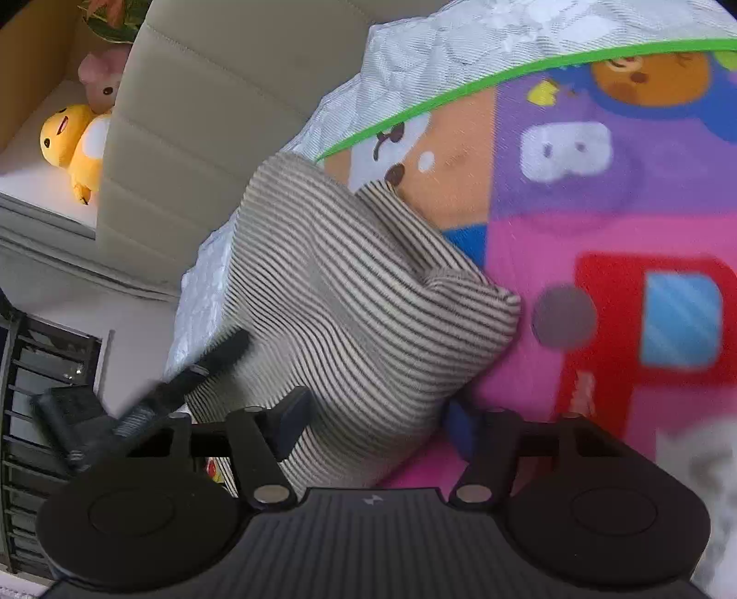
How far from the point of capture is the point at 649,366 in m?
0.086

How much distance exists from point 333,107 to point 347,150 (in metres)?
0.155

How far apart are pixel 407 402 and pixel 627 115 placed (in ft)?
0.522

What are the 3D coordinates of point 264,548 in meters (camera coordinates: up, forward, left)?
(-0.036, 0.042, 0.016)

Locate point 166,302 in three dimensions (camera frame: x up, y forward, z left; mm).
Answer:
(46, 1534, 1042)

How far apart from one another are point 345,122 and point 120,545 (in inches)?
16.17

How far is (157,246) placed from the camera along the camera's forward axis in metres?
0.751

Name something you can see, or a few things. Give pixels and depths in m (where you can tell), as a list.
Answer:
- colourful cartoon play mat (599, 258): 0.108 m
- dark rack (32, 392)

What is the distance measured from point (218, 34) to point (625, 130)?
47.7 centimetres

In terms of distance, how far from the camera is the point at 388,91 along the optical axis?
296 millimetres

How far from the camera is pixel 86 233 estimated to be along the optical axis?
1229mm

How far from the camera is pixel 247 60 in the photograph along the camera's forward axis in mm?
354

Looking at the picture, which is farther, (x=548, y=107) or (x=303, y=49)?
(x=303, y=49)

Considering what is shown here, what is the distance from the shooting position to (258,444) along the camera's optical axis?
2.98 inches

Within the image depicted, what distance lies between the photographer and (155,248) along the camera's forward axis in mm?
756

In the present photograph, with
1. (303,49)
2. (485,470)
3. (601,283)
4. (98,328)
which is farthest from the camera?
(98,328)

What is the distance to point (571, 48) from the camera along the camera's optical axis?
0.463 feet

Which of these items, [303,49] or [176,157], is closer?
[303,49]
